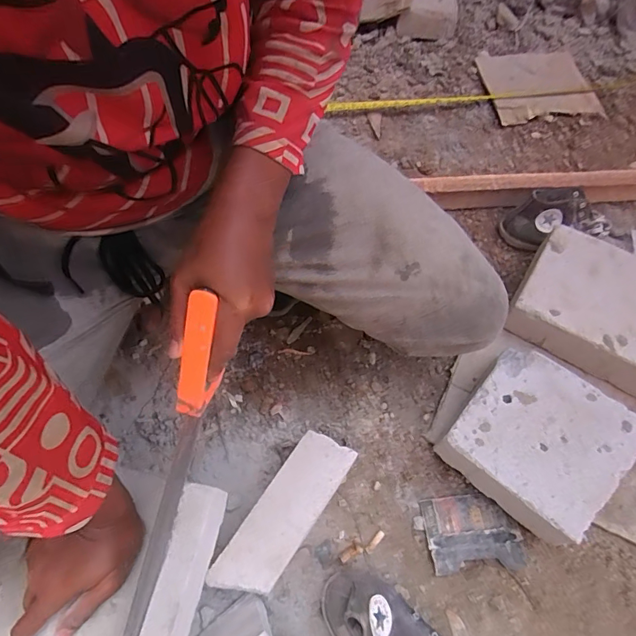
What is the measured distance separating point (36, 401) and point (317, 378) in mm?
435

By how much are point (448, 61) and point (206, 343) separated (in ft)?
3.681

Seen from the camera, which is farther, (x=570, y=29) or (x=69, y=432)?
(x=570, y=29)

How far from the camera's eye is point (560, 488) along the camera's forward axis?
509mm

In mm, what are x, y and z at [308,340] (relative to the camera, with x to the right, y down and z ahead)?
(-15, 36, 693)

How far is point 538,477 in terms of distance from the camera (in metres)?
0.511

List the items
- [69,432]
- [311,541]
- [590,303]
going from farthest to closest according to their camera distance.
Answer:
[590,303] > [311,541] > [69,432]

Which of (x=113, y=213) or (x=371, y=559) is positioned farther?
(x=371, y=559)

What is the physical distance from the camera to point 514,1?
1217mm

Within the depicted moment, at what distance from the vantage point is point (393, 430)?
0.626 metres

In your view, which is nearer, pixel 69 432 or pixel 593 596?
pixel 69 432

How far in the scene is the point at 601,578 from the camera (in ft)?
1.764

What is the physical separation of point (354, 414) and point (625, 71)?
46.40 inches

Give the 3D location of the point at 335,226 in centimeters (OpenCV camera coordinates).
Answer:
(2.0, -10.1, 46.8)

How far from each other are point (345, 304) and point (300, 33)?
10.94 inches

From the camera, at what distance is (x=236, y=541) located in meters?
0.488

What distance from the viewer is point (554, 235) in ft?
2.279

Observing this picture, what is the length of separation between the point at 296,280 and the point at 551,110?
0.835 m

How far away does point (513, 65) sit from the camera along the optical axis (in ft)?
3.491

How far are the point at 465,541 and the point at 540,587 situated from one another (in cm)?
10.3

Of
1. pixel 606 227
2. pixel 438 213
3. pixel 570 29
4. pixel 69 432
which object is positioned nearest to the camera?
pixel 69 432

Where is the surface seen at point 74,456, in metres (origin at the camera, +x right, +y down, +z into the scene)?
(-0.181, 0.103, 0.312)

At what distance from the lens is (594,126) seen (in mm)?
950
